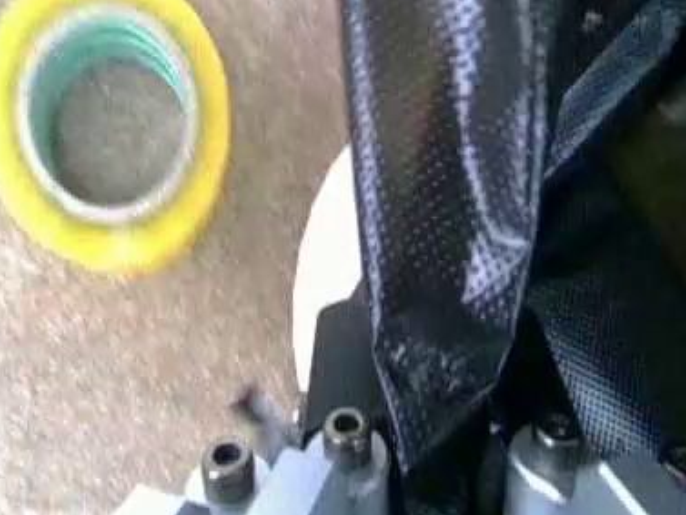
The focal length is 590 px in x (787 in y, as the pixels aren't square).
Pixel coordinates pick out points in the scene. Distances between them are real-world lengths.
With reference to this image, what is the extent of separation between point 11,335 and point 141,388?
72 mm

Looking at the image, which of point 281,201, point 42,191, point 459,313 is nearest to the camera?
point 459,313

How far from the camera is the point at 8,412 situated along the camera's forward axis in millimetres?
323

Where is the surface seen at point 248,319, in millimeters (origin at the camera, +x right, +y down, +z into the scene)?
(-57, 29, 365)

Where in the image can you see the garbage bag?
[452,181]

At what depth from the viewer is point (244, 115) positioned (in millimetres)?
379

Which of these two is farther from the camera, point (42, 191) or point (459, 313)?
point (42, 191)

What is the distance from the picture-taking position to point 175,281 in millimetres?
358

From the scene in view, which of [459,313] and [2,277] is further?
[2,277]

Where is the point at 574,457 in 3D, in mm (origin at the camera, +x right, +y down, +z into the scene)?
(36, 23, 88)

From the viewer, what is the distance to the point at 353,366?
10.7cm

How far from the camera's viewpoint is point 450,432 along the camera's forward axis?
3.75 inches

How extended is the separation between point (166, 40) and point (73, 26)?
0.158 ft

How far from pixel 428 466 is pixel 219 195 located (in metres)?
0.294

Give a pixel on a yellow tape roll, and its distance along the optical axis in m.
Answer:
[106, 110], 0.357 m

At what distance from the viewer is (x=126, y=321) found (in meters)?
0.348

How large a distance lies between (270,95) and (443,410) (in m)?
0.310

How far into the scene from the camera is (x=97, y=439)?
33.3 cm

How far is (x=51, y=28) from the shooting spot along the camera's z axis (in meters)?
0.321
